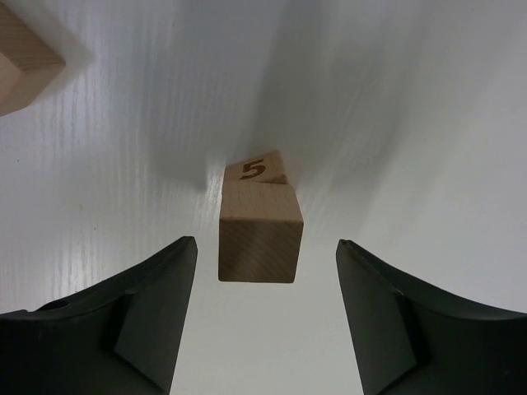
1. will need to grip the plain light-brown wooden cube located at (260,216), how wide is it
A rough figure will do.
3 centimetres
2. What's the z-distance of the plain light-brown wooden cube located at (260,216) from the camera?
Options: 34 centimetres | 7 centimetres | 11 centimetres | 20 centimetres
11 centimetres
